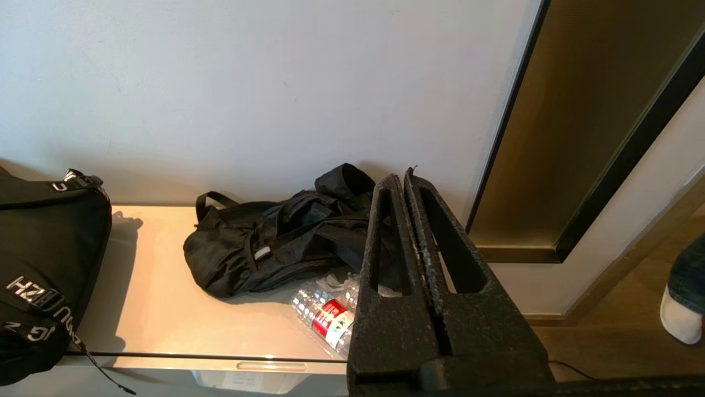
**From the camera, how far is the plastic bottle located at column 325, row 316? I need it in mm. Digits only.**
619

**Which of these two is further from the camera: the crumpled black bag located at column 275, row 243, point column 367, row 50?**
crumpled black bag located at column 275, row 243

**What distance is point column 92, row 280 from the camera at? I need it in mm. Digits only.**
640

